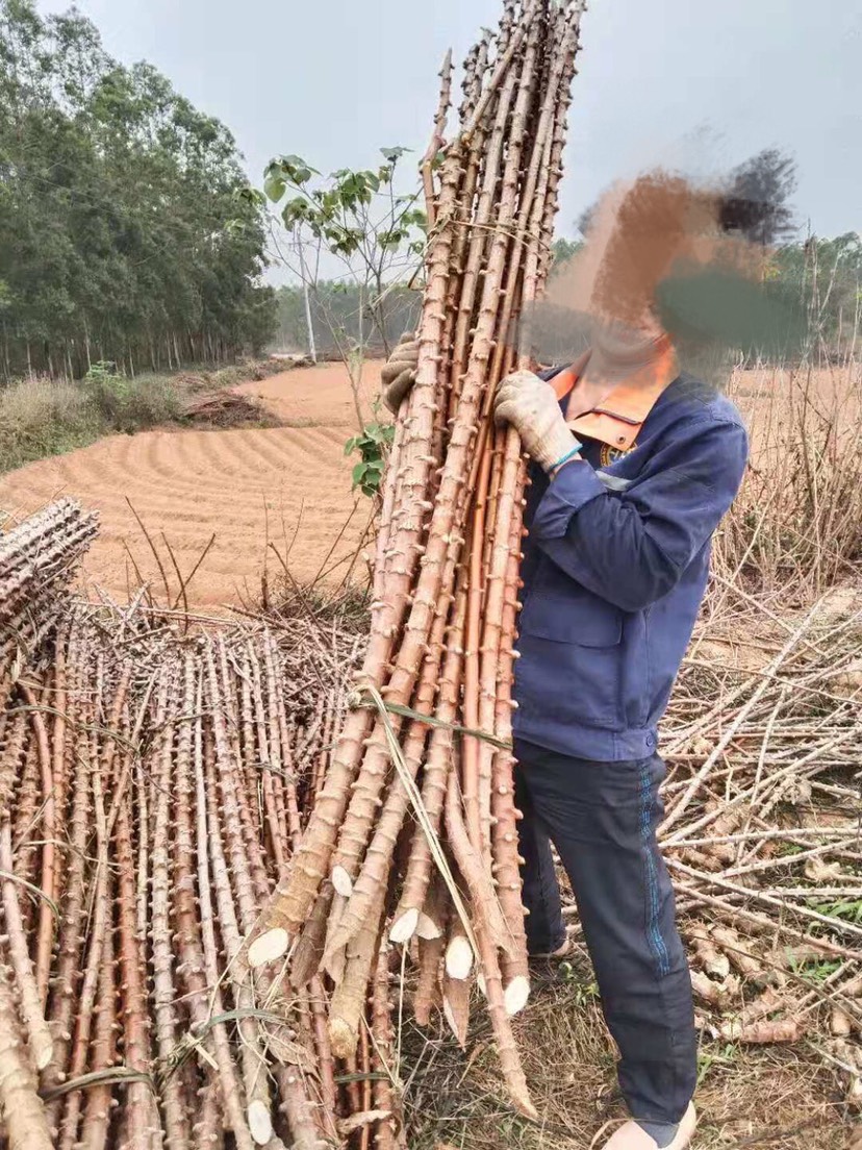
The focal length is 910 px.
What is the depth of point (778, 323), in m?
1.620
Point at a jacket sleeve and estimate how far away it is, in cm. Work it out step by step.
Position in the image: (642, 516)
Edge pixels: (557, 566), (746, 451)
Apparent span = √((746 − 557)² + (566 − 451)²) = 221 px
Physical span ≈ 40.3 cm
Depth = focal length × physical span ÷ apparent span = 910 × 40.3 ÷ 221 = 165.9 cm
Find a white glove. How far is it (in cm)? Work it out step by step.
Position in the image: (536, 419)
Edge pixels: (507, 375), (563, 461)
Apparent span = √((563 − 507)² + (461 − 375)²) = 103 px
Physical span ≈ 19.6 cm
Depth = focal length × physical span ÷ apparent span = 910 × 19.6 ÷ 103 = 173.2 cm
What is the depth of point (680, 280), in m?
1.582
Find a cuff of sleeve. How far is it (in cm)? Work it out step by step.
Position in the image: (564, 499)
Edge pixels: (534, 538), (591, 467)
Apparent span = √((591 − 534)² + (538 − 467)²) = 91 px
Physical span ≈ 16.8 cm
Depth = focal length × physical span ÷ apparent span = 910 × 16.8 ÷ 91 = 168.0 cm
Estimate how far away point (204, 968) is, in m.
2.007
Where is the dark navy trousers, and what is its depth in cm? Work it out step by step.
Position in the image: (615, 909)
Edge pixels: (563, 754), (677, 1120)
Apparent span = √((677 − 563)² + (1120 − 754)²) = 383 px
Physical span ≈ 81.3 cm
Depth = focal length × physical span ÷ apparent span = 910 × 81.3 ÷ 383 = 193.2 cm
